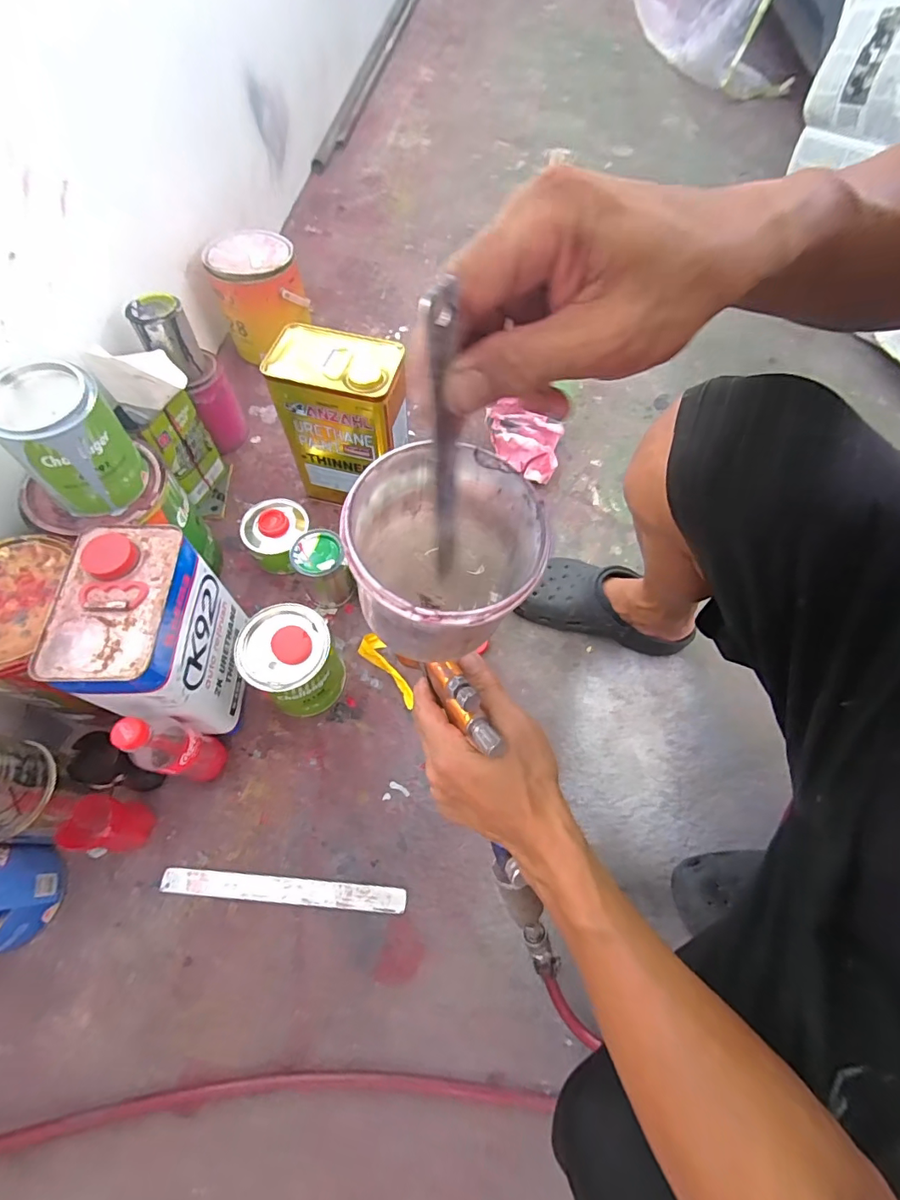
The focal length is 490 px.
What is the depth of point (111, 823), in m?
0.54
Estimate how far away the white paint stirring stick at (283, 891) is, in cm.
58.1
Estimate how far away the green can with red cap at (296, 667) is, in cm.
63.6
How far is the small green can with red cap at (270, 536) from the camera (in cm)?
78.4
